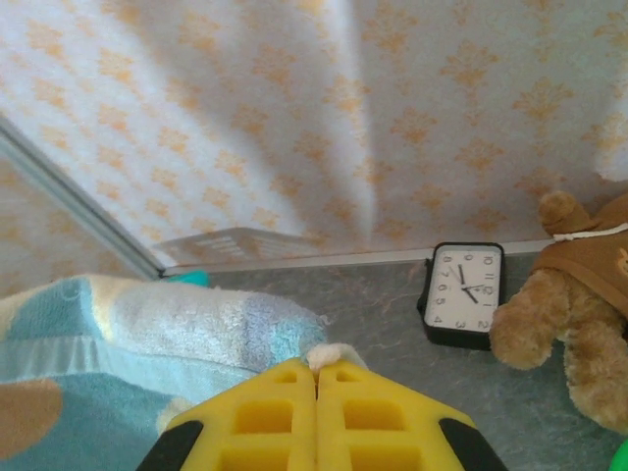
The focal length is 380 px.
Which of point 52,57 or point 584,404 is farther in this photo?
point 52,57

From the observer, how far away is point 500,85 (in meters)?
0.423

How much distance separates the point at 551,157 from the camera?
47.6 cm

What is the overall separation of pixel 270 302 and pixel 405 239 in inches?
21.65

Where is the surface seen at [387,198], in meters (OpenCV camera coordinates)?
(0.105, -0.051, 0.586)

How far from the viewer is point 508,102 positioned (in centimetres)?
43.5

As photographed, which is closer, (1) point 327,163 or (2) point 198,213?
(1) point 327,163

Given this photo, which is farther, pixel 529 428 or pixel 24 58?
pixel 24 58

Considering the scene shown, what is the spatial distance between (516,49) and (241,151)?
37.5cm

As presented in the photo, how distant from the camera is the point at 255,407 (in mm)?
71

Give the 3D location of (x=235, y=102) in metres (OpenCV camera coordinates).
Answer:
(-0.110, -0.174, 0.513)

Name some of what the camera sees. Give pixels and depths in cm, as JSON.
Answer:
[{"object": "brown teddy bear", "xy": [569, 294], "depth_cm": 41.3}]

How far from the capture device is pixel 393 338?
54.6cm

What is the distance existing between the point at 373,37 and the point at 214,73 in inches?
8.08

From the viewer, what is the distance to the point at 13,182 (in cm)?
65.5

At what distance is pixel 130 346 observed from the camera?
5.09 inches

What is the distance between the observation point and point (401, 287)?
598 mm

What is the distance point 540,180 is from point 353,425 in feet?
1.738
